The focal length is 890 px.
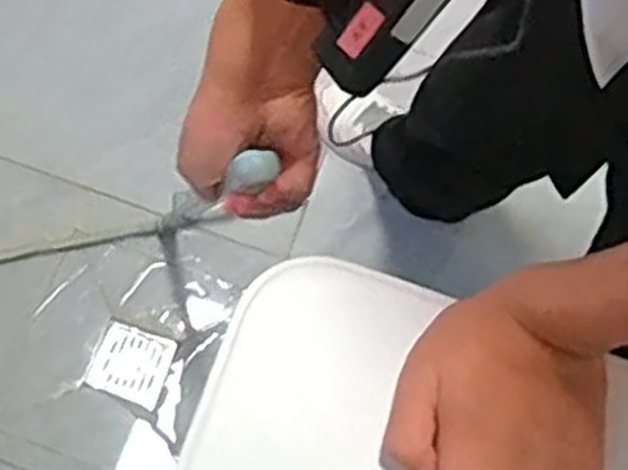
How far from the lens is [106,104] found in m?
1.402

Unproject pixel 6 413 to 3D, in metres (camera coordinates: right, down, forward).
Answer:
(-0.422, 0.245, 1.189)

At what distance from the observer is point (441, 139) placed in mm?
1069

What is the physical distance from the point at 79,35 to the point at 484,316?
1.183m

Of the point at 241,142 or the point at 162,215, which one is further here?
the point at 162,215

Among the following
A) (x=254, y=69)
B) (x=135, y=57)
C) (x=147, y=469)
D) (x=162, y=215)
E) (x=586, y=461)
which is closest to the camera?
(x=586, y=461)

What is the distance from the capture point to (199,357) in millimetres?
1258

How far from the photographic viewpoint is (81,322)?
1251 mm

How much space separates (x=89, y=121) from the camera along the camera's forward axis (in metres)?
1.383

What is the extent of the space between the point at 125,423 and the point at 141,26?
657 millimetres

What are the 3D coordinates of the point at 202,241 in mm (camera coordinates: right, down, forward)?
(-160, 9, 1272)

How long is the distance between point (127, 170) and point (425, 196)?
45.4 cm

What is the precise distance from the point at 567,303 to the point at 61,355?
983mm

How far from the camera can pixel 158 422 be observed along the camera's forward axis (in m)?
1.201

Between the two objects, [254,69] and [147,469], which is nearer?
[254,69]

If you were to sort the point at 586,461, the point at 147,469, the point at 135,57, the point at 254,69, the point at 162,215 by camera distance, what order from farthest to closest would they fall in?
the point at 135,57, the point at 162,215, the point at 147,469, the point at 254,69, the point at 586,461

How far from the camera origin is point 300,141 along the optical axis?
0.494 metres

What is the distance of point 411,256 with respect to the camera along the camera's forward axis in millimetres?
1299

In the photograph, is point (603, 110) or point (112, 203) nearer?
point (603, 110)

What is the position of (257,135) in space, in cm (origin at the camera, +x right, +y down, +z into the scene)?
(-3.1, -5.5, 48.9)

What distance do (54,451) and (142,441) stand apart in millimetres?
121

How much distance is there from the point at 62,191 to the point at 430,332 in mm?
1010

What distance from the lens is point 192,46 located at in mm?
1457
